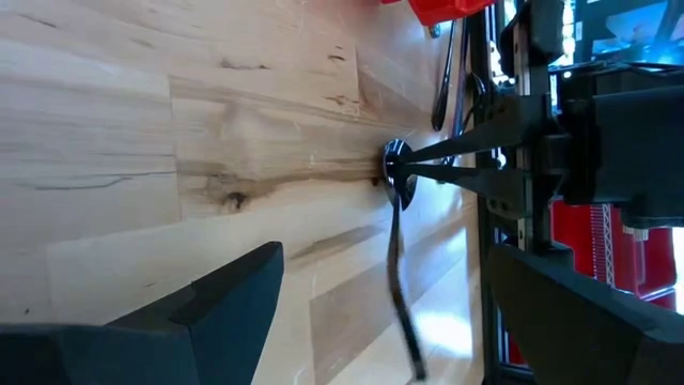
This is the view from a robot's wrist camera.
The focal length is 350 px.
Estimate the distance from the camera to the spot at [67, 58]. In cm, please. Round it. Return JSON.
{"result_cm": 8}

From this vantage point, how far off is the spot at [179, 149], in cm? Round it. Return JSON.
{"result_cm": 10}

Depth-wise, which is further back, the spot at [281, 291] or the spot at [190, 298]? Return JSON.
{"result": "spot at [281, 291]"}

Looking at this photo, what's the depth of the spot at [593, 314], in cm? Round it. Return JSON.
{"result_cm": 6}

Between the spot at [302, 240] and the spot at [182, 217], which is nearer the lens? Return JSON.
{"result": "spot at [182, 217]"}

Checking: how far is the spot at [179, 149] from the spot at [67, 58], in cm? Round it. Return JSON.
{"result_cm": 3}

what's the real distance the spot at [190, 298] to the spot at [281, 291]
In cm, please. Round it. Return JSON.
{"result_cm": 8}

